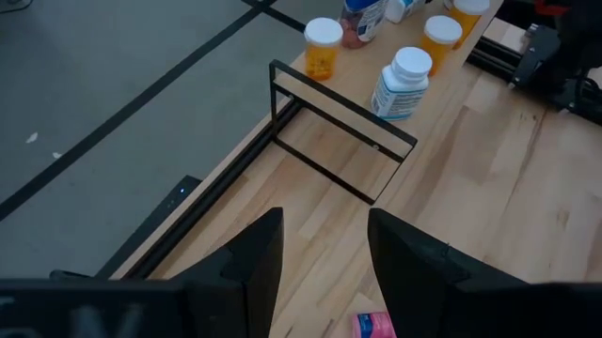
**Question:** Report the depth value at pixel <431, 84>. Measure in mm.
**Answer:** 416

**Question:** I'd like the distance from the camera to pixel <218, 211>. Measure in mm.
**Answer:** 471

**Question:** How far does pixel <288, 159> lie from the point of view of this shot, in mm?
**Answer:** 520

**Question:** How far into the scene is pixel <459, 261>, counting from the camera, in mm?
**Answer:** 68

